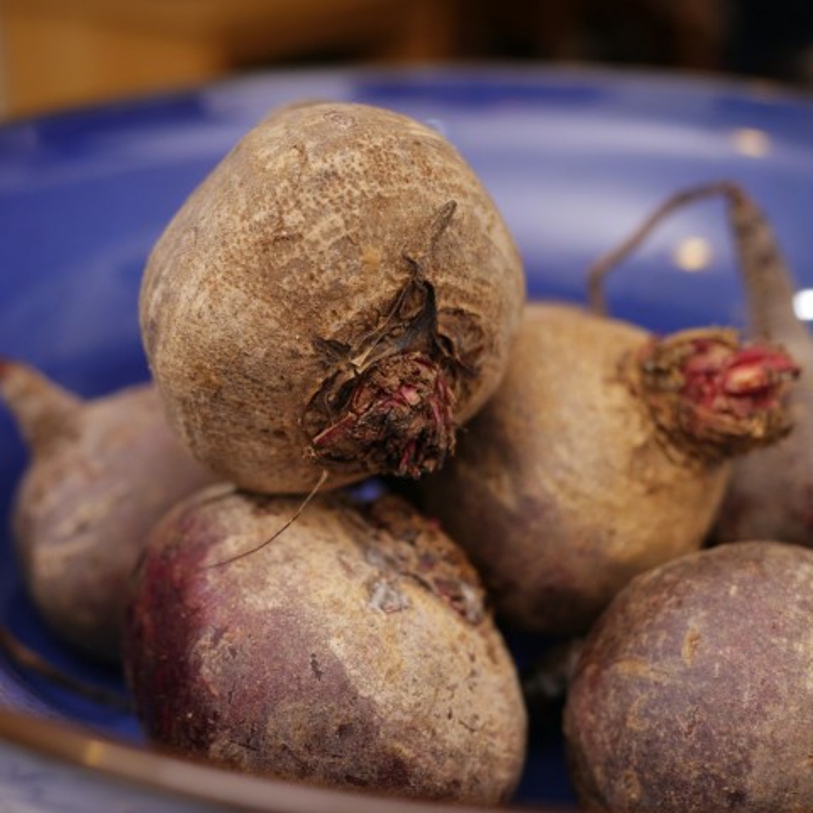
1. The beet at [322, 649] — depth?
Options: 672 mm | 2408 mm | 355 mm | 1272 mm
355 mm
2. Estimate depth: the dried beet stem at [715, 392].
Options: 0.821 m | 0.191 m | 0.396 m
0.396 m
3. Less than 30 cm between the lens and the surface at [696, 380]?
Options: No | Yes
No
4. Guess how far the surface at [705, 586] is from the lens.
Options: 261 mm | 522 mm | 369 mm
369 mm
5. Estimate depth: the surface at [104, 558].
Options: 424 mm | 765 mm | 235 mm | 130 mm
424 mm
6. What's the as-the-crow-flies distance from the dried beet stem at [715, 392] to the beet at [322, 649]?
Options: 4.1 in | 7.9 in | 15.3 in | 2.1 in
4.1 in
